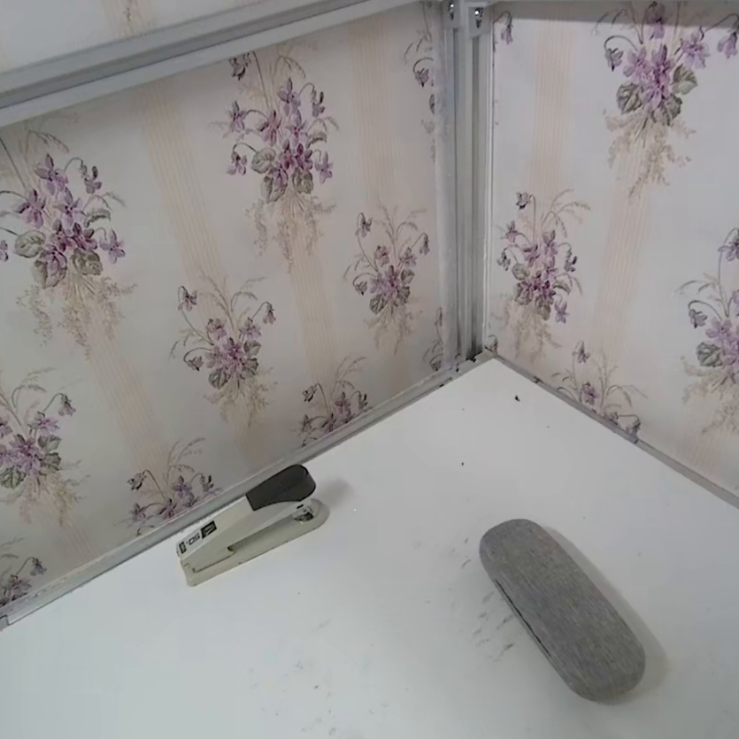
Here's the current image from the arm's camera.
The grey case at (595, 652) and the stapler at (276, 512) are 11.8 inches apart.
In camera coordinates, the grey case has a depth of 17.1 inches.
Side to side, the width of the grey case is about 2.5 inches.
